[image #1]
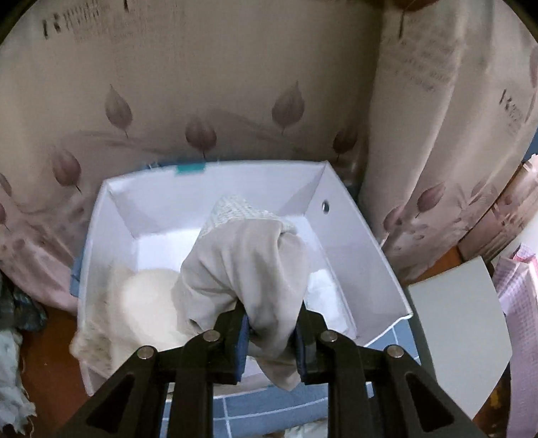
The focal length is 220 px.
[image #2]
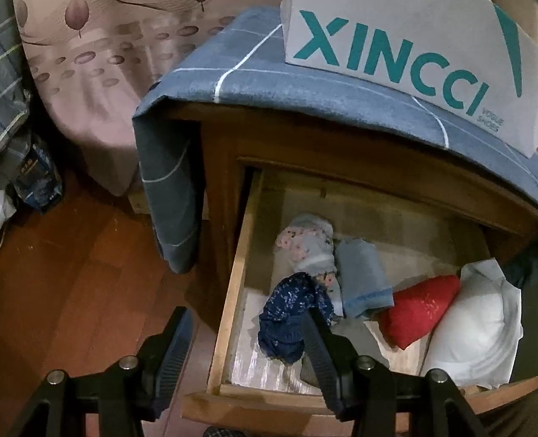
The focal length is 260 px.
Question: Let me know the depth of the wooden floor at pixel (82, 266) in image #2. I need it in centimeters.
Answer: 55.1 cm

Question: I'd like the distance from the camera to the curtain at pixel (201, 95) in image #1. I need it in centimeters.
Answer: 30.9 cm

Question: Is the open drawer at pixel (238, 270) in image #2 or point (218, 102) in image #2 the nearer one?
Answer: point (218, 102) in image #2

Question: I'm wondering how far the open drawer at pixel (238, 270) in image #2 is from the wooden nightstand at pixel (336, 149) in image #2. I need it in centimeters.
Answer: 14.1 cm

